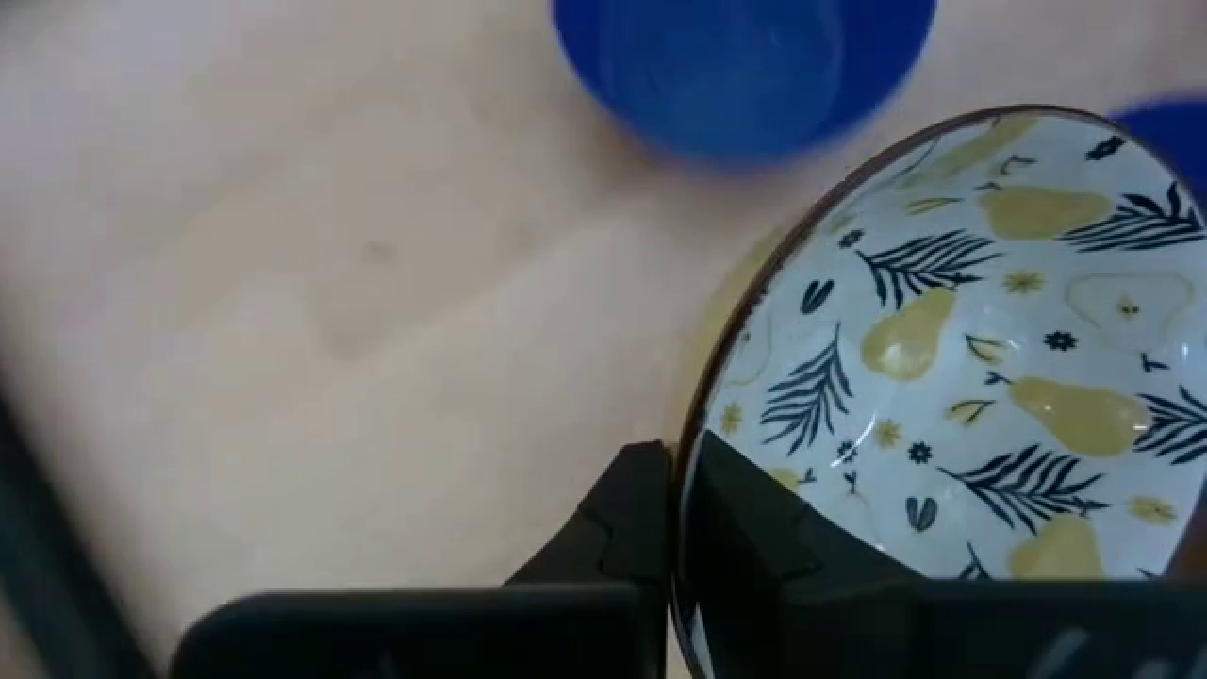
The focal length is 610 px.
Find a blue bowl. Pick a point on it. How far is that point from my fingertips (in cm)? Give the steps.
Where the fingertips would meet: at (665, 452), depth ≈ 11.0 cm
Blue bowl: at (736, 78), depth ≈ 23.5 cm
Forward = object depth - fingertip depth = 23.5 - 11.0 = 12.5 cm
Right of the fingertips ≈ 3.9 cm
Down from the fingertips ≈ -12.2 cm
Distance = √(forward² + right² + down²) = √(12.5² + 3.9² + (-12.2)²) = 17.9 cm
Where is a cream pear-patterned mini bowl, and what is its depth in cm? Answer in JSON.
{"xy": [957, 370], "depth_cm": 14.2}
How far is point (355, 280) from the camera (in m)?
0.238
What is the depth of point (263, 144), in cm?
24.4
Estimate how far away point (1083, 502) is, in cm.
13.7
